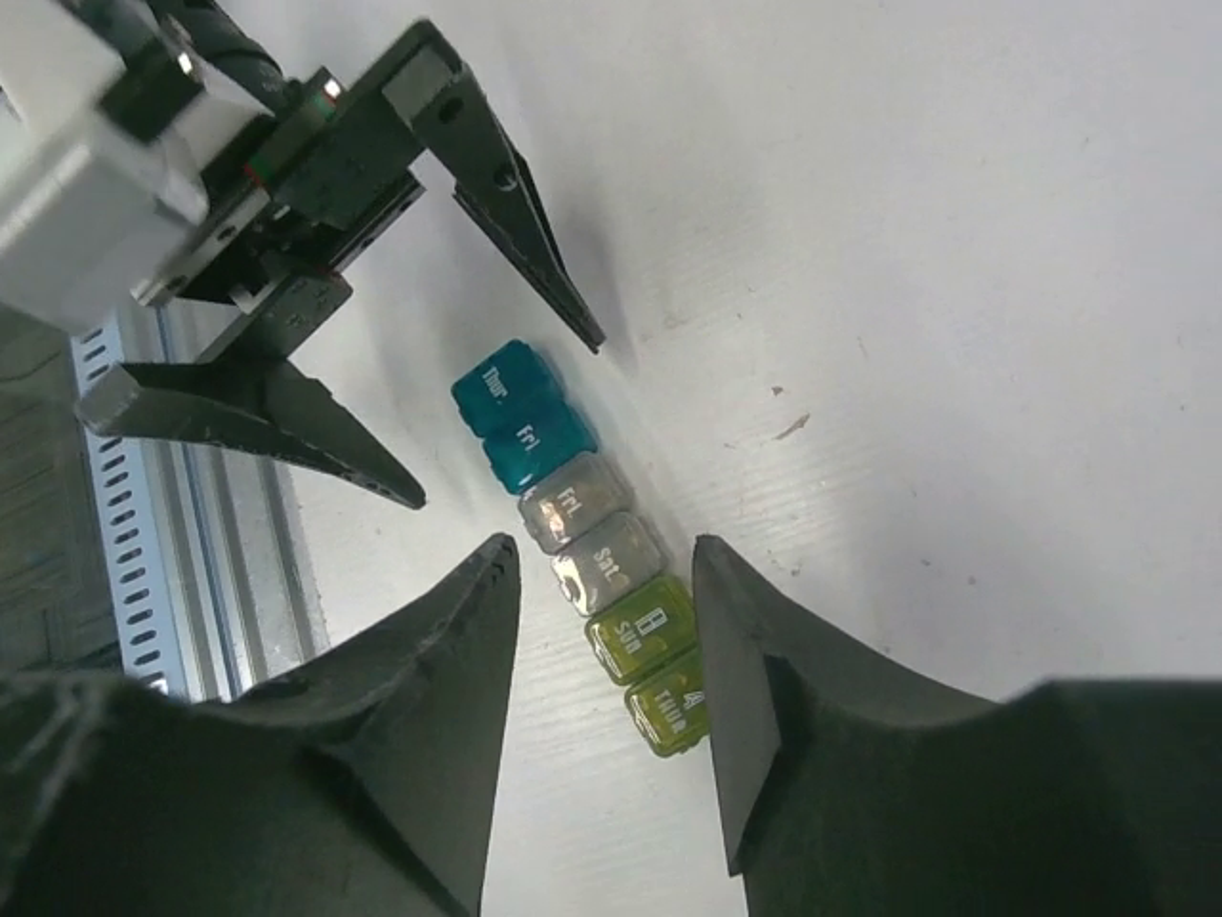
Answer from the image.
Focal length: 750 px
Estimate the distance from the camera to the pill box at column 583, row 526. In cm, please.
=> Maybe 29.2 cm.
If you measured the pill box at column 583, row 526 with a tape, what would you get along its longest side in cm?
=> It's about 4.4 cm long.
Test: the pill box at column 583, row 526 width greater than 6 cm? Write 1 for yes and 0 for no.
=> 0
